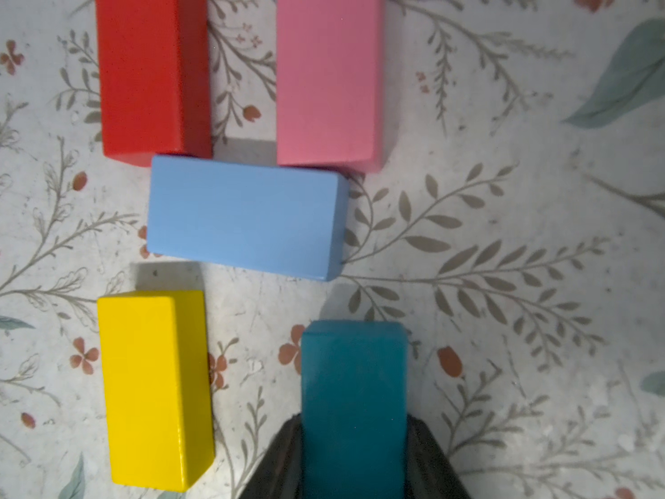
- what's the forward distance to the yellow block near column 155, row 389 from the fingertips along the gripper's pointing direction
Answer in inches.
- I'd say 0.3 inches.
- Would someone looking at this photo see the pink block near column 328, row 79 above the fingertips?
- Yes.
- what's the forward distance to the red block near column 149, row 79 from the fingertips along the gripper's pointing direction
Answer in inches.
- I'd say 1.7 inches.
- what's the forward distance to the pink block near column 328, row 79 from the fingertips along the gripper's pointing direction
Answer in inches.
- I'd say 1.2 inches.
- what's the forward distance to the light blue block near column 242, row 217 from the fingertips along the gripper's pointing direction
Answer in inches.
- I'd say 0.9 inches.
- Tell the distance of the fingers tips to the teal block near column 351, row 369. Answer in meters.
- I'd put it at 0.027 meters.
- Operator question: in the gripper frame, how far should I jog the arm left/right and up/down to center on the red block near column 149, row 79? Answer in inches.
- Aligning the claw with the red block near column 149, row 79 in gripper coordinates takes 2.5 inches left and 3.7 inches up.
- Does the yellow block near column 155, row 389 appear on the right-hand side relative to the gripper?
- No
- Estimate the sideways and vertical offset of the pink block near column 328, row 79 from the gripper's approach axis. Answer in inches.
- The gripper should go 0.3 inches left and 3.7 inches up.
